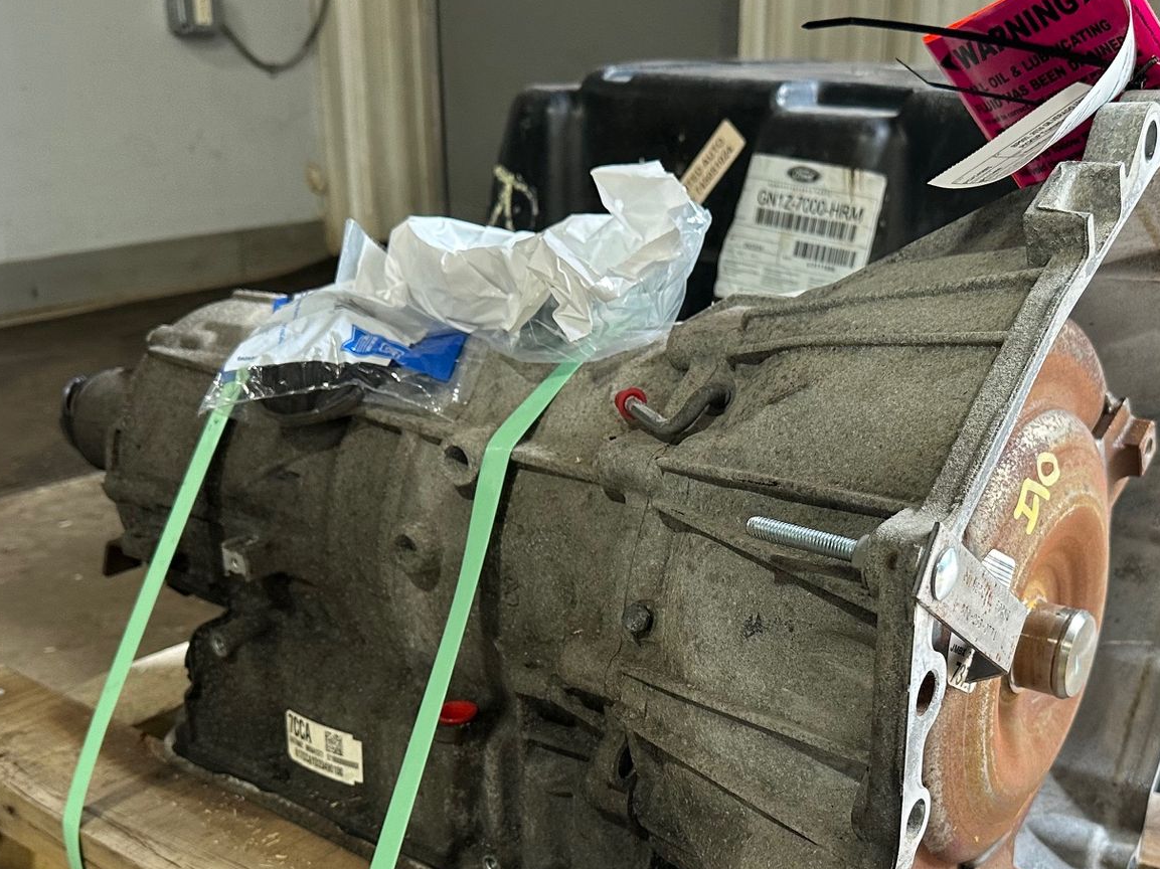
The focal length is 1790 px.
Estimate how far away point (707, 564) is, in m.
0.902
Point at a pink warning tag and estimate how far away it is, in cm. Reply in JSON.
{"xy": [1090, 45], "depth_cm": 89.3}
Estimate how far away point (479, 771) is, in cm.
108.1
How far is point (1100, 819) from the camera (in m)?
1.131
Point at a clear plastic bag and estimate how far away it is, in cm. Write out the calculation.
Position in the image: (481, 297)
Edge pixels: (207, 396), (705, 230)
Size in the image = √((705 − 207)² + (396 − 230)²) = 525 px
True size ≈ 32.2 cm
Distance from the camera = focal length × true size ÷ size in the image = 1790 × 32.2 ÷ 525 = 109.8 cm
